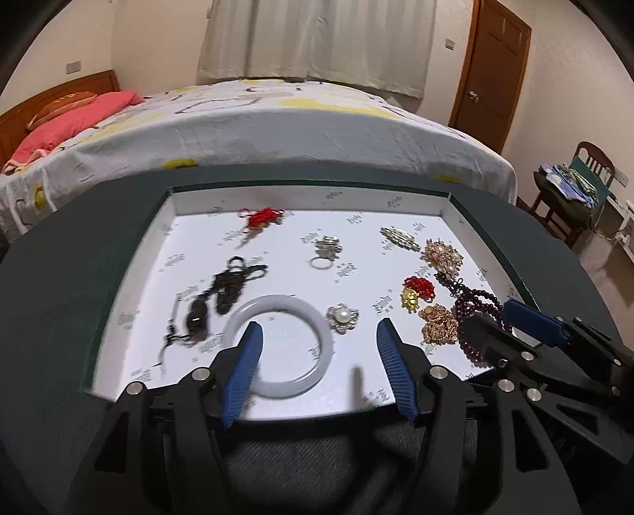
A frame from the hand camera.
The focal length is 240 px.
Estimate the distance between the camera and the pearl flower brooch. About 0.170 m
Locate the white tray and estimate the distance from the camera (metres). (446,204), 0.276 m
